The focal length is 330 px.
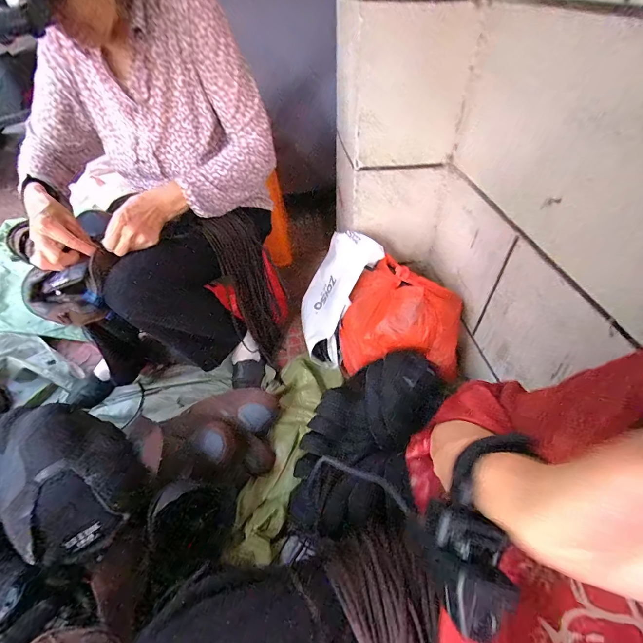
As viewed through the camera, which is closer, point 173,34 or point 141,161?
point 173,34

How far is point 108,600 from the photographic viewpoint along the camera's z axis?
1.499 ft

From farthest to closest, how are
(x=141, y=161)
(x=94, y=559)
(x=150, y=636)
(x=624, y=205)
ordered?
1. (x=141, y=161)
2. (x=94, y=559)
3. (x=624, y=205)
4. (x=150, y=636)

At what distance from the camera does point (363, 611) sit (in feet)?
1.086

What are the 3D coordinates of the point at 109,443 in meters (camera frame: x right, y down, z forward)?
(-0.352, 0.202, 0.556)

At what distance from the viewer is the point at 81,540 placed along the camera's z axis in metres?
0.466

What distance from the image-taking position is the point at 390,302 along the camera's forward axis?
775mm

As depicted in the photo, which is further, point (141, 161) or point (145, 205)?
point (141, 161)

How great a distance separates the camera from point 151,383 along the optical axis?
92.3 cm

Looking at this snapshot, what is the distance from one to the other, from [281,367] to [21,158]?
28.62 inches

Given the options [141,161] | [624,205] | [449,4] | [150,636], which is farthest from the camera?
[141,161]

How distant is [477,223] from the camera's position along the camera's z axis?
731 mm

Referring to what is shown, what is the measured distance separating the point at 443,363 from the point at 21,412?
0.831 metres

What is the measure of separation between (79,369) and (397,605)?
1.008m

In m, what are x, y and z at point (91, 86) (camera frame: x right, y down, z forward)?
(-0.443, -0.454, 0.645)

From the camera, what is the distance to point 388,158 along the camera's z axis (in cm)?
80.0

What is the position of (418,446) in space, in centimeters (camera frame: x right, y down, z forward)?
(11.0, 14.2, 37.7)

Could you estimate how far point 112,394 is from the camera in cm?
90.0

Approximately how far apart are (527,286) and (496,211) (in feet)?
0.543

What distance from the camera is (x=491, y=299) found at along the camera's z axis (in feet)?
2.360

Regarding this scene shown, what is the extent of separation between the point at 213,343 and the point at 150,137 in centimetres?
45.6

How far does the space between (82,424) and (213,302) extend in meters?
0.347

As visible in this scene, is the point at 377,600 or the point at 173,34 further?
the point at 173,34
